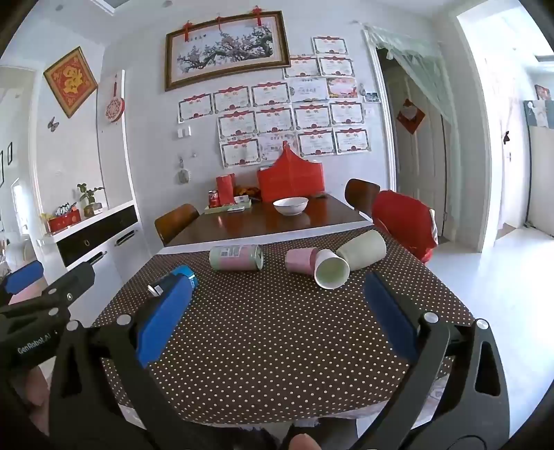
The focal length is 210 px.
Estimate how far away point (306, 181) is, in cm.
136.0
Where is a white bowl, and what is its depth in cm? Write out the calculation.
Location: (287, 210)
Opposite edges: (275, 207), (306, 205)
Size in the image = √((306 − 275)² + (207 − 205)²) = 31 px
Real size ≈ 15.0 cm
Depth = focal length × real size / size in the image = 210 × 15.0 / 31 = 101.6 cm
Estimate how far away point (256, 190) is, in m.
1.460
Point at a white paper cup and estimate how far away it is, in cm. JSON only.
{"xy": [331, 272], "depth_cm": 44.1}
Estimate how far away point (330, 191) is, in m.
1.593
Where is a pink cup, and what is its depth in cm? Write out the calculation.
Location: (298, 260)
Opposite edges: (298, 272), (302, 248)
Size in the image = √((302 − 298)² + (272 − 248)²) = 24 px
Real size ≈ 5.9 cm
Depth = focal length × real size / size in the image = 210 × 5.9 / 24 = 51.6 cm
